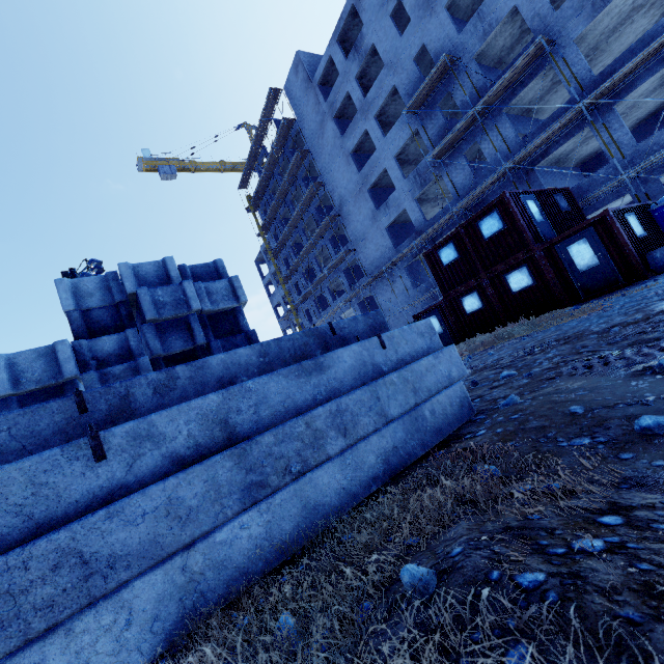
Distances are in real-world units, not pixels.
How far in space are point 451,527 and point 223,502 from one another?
129 centimetres

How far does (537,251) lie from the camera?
508 inches

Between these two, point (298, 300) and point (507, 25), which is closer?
point (507, 25)

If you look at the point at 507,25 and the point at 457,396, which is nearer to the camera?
the point at 457,396

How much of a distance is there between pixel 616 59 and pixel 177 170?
2490 inches

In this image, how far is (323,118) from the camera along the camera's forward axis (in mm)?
32625

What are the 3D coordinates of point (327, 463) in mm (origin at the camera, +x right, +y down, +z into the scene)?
(-34, 961, 2432)

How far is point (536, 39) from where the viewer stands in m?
16.2

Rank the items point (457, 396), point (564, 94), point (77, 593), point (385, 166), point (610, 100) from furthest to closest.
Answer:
point (385, 166), point (564, 94), point (610, 100), point (457, 396), point (77, 593)

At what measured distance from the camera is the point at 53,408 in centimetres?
223

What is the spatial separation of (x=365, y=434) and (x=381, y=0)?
33272 mm

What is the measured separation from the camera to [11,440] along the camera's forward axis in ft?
6.81

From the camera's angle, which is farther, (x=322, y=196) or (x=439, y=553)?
(x=322, y=196)

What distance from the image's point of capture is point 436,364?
3473 mm

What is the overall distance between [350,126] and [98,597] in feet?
114

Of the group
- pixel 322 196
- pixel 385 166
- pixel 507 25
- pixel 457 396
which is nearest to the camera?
pixel 457 396

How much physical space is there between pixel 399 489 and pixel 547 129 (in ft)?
69.7

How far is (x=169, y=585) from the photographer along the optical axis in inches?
68.3

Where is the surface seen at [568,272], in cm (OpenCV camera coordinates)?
(877, -222, 1234)

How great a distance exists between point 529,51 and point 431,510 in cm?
2307

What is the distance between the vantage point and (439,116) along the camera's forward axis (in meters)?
23.0

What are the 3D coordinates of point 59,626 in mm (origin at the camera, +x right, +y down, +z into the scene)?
(-1222, 1320, 1490)

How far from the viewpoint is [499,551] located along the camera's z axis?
3.69 ft
